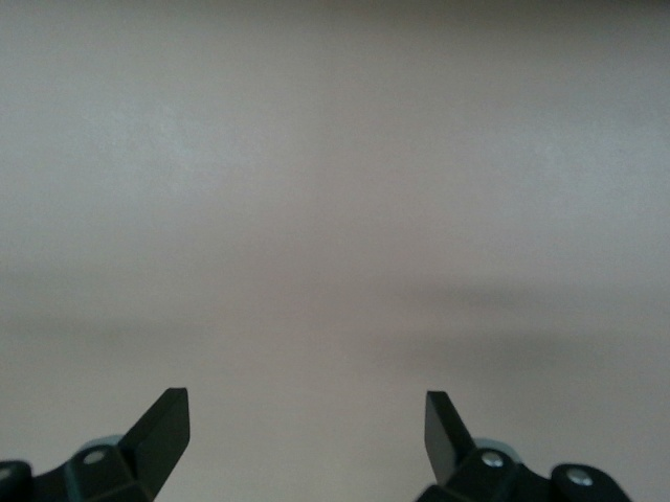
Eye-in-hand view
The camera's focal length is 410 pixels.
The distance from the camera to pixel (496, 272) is 0.533 metres.
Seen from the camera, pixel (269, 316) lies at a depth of 0.540 metres.
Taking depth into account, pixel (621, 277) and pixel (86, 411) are 0.750 metres apart.
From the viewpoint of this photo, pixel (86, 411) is 0.557 metres away.
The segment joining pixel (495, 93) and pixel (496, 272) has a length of 0.228 metres.
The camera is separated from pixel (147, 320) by 0.541 metres.
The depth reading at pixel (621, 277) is 0.533 metres.
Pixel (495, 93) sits 0.504 metres from the camera.
